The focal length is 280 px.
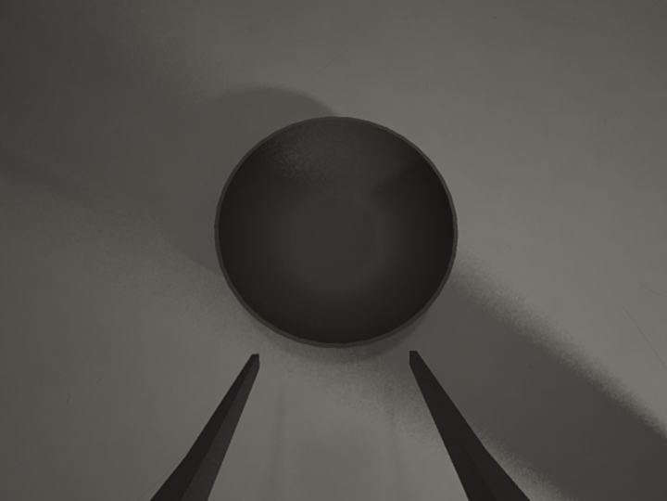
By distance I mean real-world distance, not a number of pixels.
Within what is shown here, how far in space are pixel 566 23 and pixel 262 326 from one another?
1.516ft

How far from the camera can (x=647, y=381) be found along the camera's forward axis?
0.754ft

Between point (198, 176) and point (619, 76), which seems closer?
point (198, 176)

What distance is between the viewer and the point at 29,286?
0.241 m

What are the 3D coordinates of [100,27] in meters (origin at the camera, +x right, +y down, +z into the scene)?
(-0.255, -0.244, 0.310)

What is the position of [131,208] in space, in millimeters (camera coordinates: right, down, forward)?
(-185, -39, 260)

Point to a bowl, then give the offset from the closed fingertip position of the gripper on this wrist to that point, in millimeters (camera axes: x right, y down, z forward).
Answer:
(335, 232), offset (2, -69, 112)

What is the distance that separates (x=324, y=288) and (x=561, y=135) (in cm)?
28.2

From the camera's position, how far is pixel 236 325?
9.29 inches

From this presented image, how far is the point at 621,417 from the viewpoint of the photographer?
0.732ft

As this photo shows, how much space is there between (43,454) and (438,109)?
44.6 cm

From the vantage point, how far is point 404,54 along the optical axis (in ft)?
1.007

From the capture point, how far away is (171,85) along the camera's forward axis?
293 mm

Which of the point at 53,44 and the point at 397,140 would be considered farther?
the point at 53,44

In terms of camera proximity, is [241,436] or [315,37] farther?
[315,37]

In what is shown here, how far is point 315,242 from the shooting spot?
0.250 meters

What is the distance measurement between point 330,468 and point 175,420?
0.405 feet

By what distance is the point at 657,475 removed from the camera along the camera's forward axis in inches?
8.42
